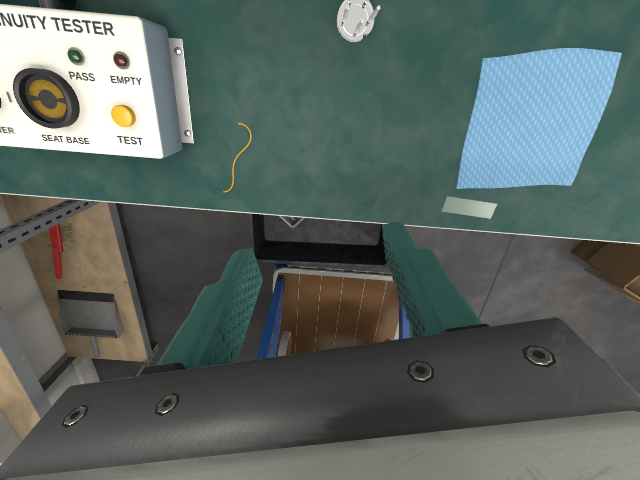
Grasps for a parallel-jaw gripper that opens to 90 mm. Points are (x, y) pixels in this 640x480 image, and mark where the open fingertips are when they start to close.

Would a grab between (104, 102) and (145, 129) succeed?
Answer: No

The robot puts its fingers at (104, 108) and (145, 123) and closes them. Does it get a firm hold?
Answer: No

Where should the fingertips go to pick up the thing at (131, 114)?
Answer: [[115, 92], [133, 137]]

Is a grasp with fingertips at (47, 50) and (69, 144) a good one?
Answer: Yes

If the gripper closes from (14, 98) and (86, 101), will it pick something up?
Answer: Yes

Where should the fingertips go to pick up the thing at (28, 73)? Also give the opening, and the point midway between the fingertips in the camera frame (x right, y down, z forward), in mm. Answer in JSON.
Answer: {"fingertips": [[32, 56], [66, 138]], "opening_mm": 75, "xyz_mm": [-272, -142, 302]}

